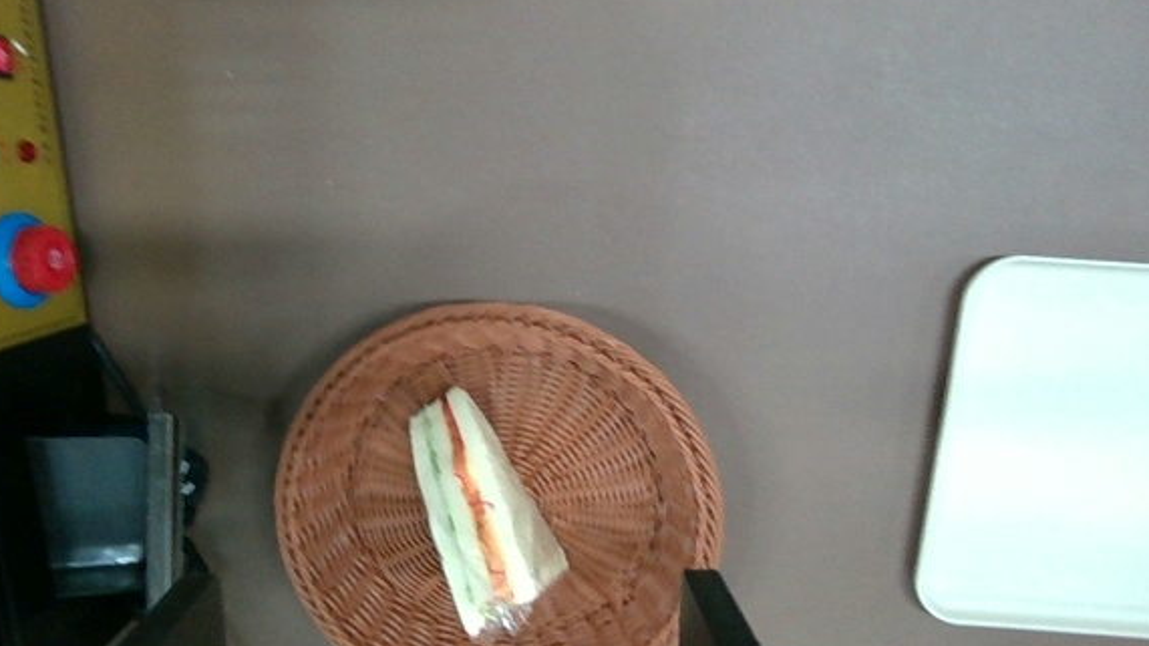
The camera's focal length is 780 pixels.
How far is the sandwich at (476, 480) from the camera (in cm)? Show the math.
True span ~ 15.1 cm
Opposite edges: (447, 391), (523, 620)
Span in pixels = sqrt((523 - 447)**2 + (620 - 391)**2) = 241 px
Depth = focal length * true span / span in pixels = 780 * 15.1 / 241 = 48.9 cm
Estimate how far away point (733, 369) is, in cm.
53.8
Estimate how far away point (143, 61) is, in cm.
51.5
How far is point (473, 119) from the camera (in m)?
0.51
